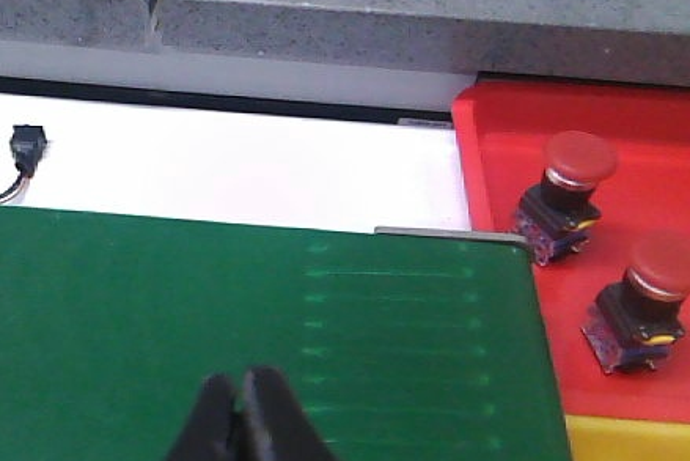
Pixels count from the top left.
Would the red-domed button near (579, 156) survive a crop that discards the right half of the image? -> No
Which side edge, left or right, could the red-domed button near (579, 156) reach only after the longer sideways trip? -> Left
